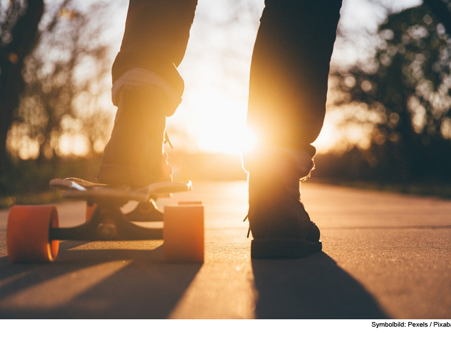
Let me know the depth of the boot at [279, 206]. (in centimetres)
Answer:
The camera is 84.7 centimetres from the boot at [279, 206].
how far the orange skateboard wheel at [184, 232] from the boot at [279, 206]
(in centimetres)
Answer:
Around 13.6 centimetres.
how far away is the orange skateboard wheel at [184, 232] from the camera in this shot
(in centimetres)
Answer:
79.2 centimetres or so.
Find the depth of the boot sole at [283, 248]. (in centimetres)
Answer:
Looks like 83.8 centimetres.
